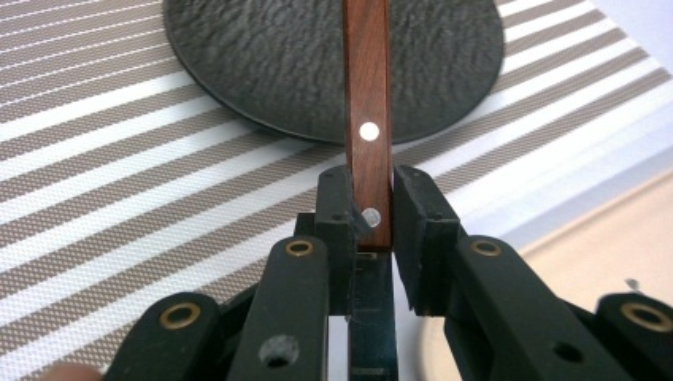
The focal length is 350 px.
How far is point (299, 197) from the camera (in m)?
0.179
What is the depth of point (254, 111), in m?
0.172
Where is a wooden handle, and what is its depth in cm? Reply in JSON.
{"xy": [365, 119], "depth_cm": 9.8}
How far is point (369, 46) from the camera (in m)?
0.099
